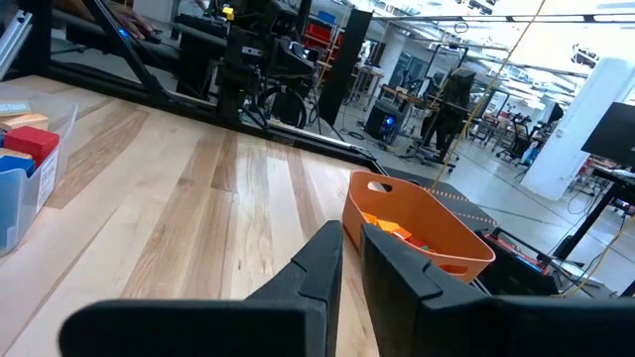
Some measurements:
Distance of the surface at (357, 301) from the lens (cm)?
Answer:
The depth is 35.0 cm.
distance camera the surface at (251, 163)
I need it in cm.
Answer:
Estimated at 59.2 cm.
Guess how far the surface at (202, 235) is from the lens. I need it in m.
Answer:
It's about 0.361 m away.
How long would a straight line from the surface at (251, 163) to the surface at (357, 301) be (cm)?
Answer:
Around 33.7 cm.
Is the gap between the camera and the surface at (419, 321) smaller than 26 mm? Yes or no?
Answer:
no
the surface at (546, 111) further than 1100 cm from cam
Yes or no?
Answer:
no
